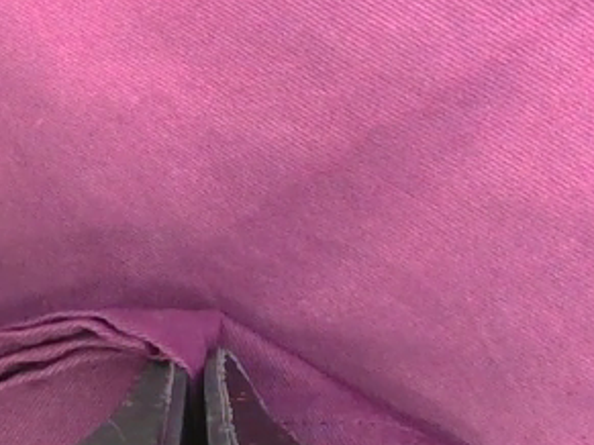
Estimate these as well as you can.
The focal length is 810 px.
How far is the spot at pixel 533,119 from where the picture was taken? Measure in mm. 131 mm
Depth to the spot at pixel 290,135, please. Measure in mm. 137 mm
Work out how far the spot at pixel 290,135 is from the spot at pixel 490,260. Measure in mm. 39 mm
